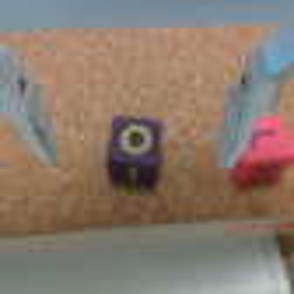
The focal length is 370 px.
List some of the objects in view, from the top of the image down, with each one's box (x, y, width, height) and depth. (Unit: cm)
- purple cube: [108, 116, 53, 70], 24.2 cm
- pink cube: [231, 116, 63, 66], 24.4 cm

